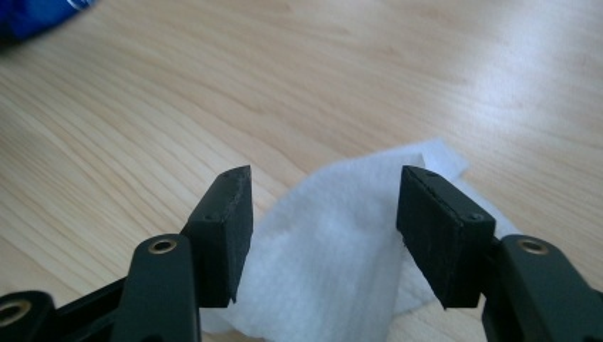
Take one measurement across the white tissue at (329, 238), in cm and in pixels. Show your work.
Actual span: about 6.8 cm
Edge pixels: (291, 189), (392, 320)
Span in the image = sqrt((392 - 291)^2 + (320 - 189)^2) = 165 px
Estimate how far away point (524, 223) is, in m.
0.140
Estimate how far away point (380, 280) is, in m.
0.104
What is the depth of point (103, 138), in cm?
15.8
